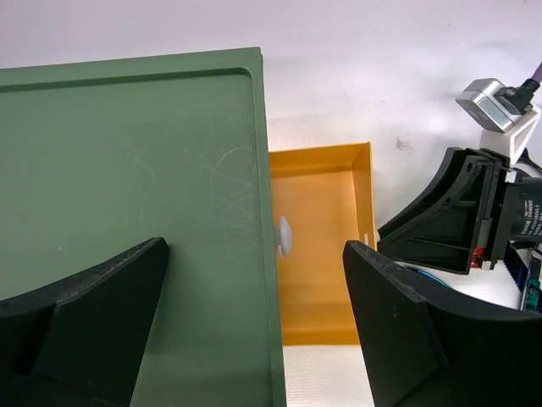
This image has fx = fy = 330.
Which is closer to where the photo was taken from, the surface at column 474, row 176 or the surface at column 116, row 377?
1) the surface at column 474, row 176
2) the surface at column 116, row 377
Answer: 2) the surface at column 116, row 377
Which is closer to where the photo was taken from, the surface at column 294, row 30 or the surface at column 490, row 300?
1) the surface at column 294, row 30
2) the surface at column 490, row 300
Answer: 2) the surface at column 490, row 300
Which is closer to where the photo was taken from, the surface at column 144, row 287 or the surface at column 127, row 53?
1) the surface at column 144, row 287
2) the surface at column 127, row 53
Answer: 1) the surface at column 144, row 287
Estimate the camera's range to the surface at column 336, row 236.
1) 365 mm
2) 776 mm
Answer: 1) 365 mm
